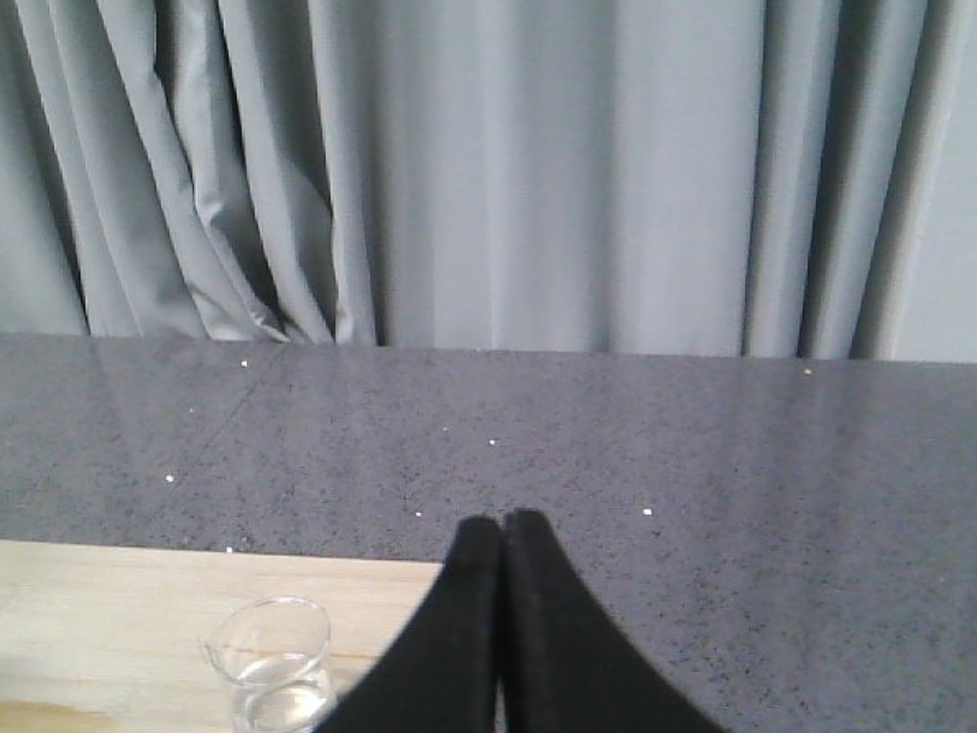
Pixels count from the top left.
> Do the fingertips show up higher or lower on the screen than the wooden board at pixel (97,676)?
higher
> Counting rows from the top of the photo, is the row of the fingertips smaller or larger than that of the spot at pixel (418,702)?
smaller
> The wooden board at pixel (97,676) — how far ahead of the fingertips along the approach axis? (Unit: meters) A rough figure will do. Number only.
0.22
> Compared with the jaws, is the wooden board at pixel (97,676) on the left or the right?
left
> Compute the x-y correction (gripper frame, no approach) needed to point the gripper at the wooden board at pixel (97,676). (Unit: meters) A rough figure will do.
left 0.20, down 0.22
